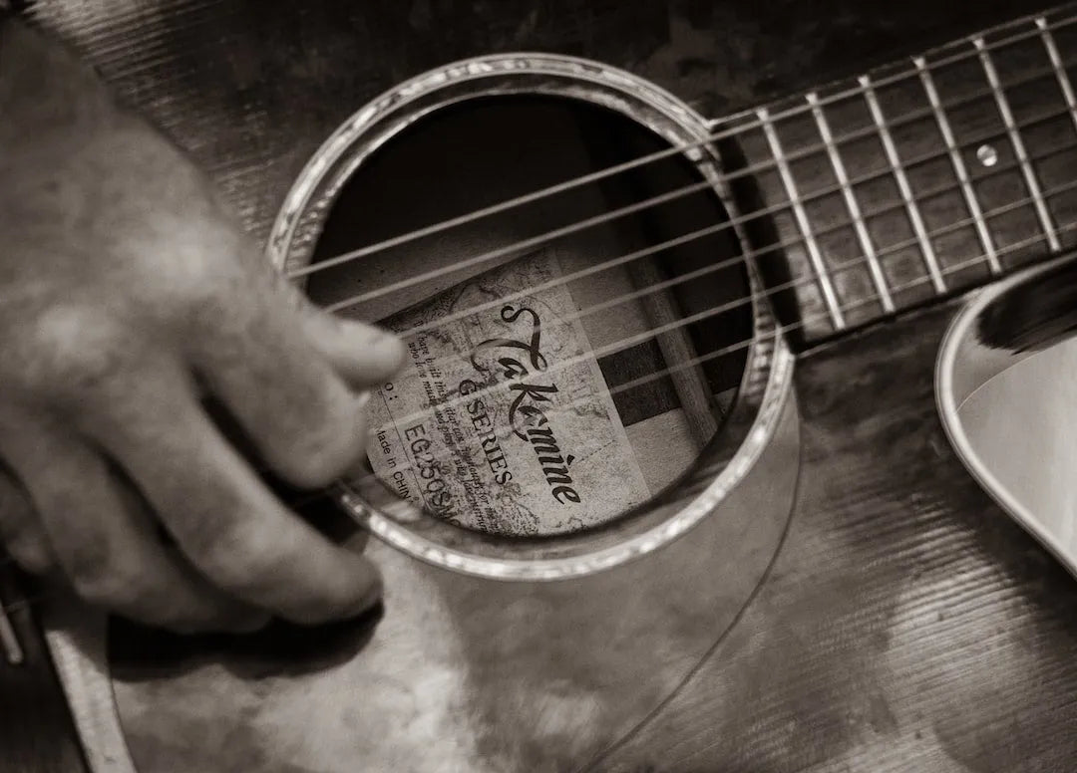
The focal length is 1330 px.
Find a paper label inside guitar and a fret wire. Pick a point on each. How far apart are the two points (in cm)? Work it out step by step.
Paper label inside guitar: pixel (503, 410), depth ~ 34.8 cm
Fret wire: pixel (802, 219), depth ~ 26.1 cm
Offset across the image ~ 7.3 cm
Depth offset = 34.8 - 26.1 = 8.7 cm
Straight-line distance = sqrt(offset across the image**2 + depth offset**2) = sqrt(7.3**2 + 8.7**2) = 11.4 cm
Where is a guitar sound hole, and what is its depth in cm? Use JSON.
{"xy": [539, 314], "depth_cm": 35.1}
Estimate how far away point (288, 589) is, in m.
0.23
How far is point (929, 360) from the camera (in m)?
0.26
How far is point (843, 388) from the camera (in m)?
0.26
